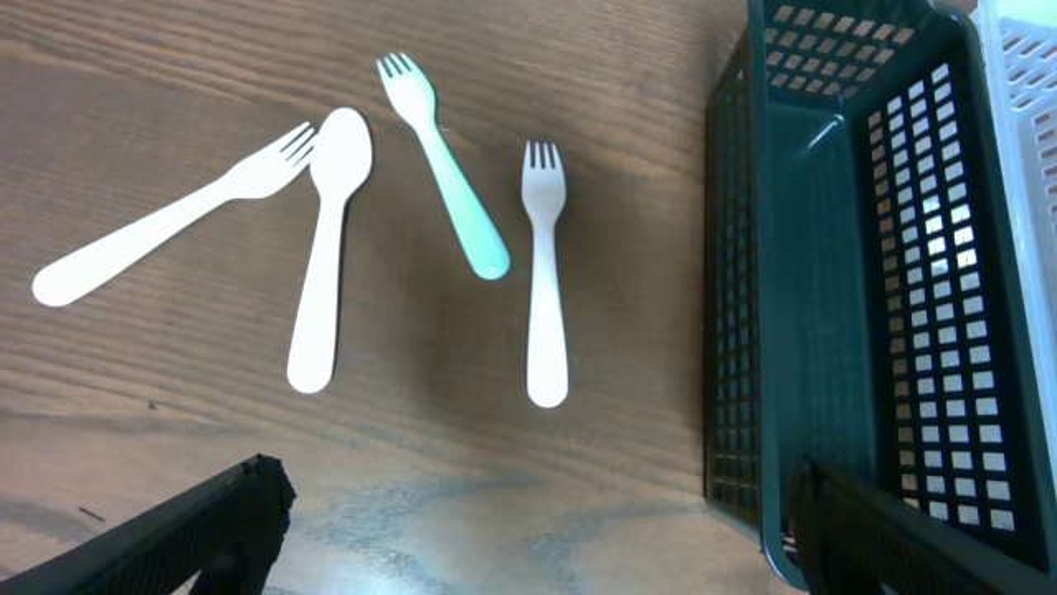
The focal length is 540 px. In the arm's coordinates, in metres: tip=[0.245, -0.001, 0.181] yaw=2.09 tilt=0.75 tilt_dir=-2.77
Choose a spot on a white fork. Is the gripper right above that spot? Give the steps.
White fork: pixel (540, 172)
Spot straight below the gripper: (479, 467)
Gap right in the picture ≈ 0.030 m
Gap up in the picture ≈ 0.169 m
Picture right, in the arm's axes = (cos(yaw), sin(yaw)) = (cos(2.09), sin(2.09)) = (-0.496, 0.868)
Picture up, in the arm's axes = (-sin(yaw), cos(yaw)) = (-0.868, -0.496)
Move = gap right × picture right + gap up × picture up = 0.030 × (-0.496, 0.868) + 0.169 × (-0.868, -0.496) = (-0.162, -0.058) m
New position = tip + move = (0.245, -0.001) + (-0.162, -0.058) = (0.083, -0.059) m
Length of the move = √((-0.162)² + (-0.058)²) = 0.172 m
Lined up (within 0.02 m)? 0.172 ≥ 0.02, so no
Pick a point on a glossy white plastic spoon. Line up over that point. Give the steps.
Glossy white plastic spoon: pixel (342, 156)
Spot straight below the gripper: (479, 467)
Gap right in the picture ≈ -0.085 m
Gap up in the picture ≈ 0.171 m
Picture right, in the arm's axes = (cos(yaw), sin(yaw)) = (cos(2.09), sin(2.09)) = (-0.496, 0.868)
Picture up, in the arm's axes = (-sin(yaw), cos(yaw)) = (-0.868, -0.496)
Move = gap right × picture right + gap up × picture up = -0.085 × (-0.496, 0.868) + 0.171 × (-0.868, -0.496) = (-0.106, -0.159) m
New position = tip + move = (0.245, -0.001) + (-0.106, -0.159) = (0.139, -0.160) m
Length of the move = √((-0.106)² + (-0.159)²) = 0.191 m
Already lined up (within 0.02 m)? 0.191 ≥ 0.02, so no
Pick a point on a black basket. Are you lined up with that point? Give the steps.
Black basket: pixel (871, 372)
Spot straight below the gripper: (479, 467)
Gap right in the picture ≈ 0.228 m
Gap up in the picture ≈ 0.054 m
Picture right, in the arm's axes = (cos(yaw), sin(yaw)) = (cos(2.09), sin(2.09)) = (-0.496, 0.868)
Picture up, in the arm's axes = (-sin(yaw), cos(yaw)) = (-0.868, -0.496)
Move = gap right × picture right + gap up × picture up = 0.228 × (-0.496, 0.868) + 0.054 × (-0.868, -0.496) = (-0.160, 0.171) m
New position = tip + move = (0.245, -0.001) + (-0.160, 0.171) = (0.085, 0.170) m
Length of the move = √((-0.160)² + 0.171²) = 0.234 m
Lined up (within 0.02 m)? 0.234 ≥ 0.02, so no
